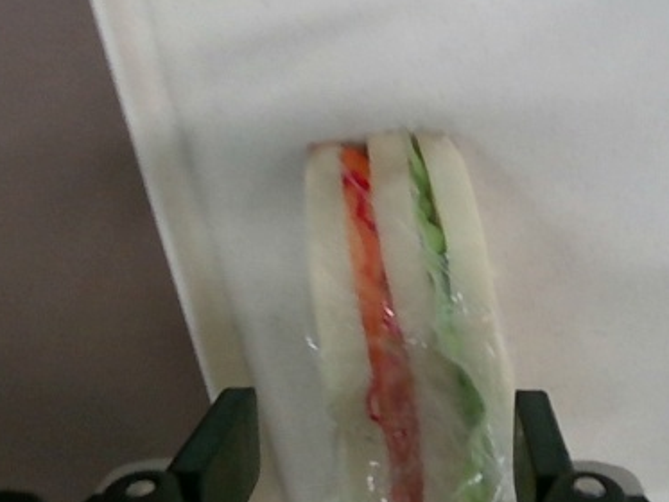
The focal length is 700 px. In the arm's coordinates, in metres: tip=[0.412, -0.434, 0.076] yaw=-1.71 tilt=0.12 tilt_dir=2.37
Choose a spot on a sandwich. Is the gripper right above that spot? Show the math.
Sandwich: pixel (400, 346)
Going straight down, the gripper lands at: (396, 387)
Error right in the picture ~ 0.001 m
Error up in the picture ~ 0.008 m
Picture right, in the arm's axes = (cos(yaw), sin(yaw)) = (cos(-1.71), sin(-1.71)) = (-0.139, -0.990)
Picture up, in the arm's axes = (-sin(yaw), cos(yaw)) = (0.990, -0.139)
Move = error right * picture right + error up * picture up = 0.001 * (-0.139, -0.990) + 0.008 * (0.990, -0.139) = (0.008, -0.002) m
Goal = tip + move = (0.412, -0.434) + (0.008, -0.002) = (0.420, -0.436) m
Length of the move = sqrt(0.008**2 + (-0.002)**2) = 0.008 m
Lined up (within 0.02 m)? 0.008 < 0.02, so yes
